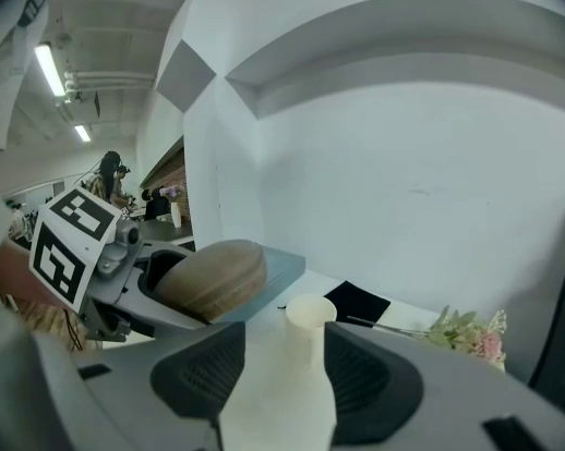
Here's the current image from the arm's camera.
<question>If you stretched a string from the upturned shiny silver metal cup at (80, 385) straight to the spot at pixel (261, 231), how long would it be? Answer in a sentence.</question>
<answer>I can't tell, because I don't see any upturned shiny silver metal cup.</answer>
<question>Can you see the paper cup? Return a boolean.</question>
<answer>True</answer>
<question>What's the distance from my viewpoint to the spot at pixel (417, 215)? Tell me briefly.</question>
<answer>353 mm.</answer>
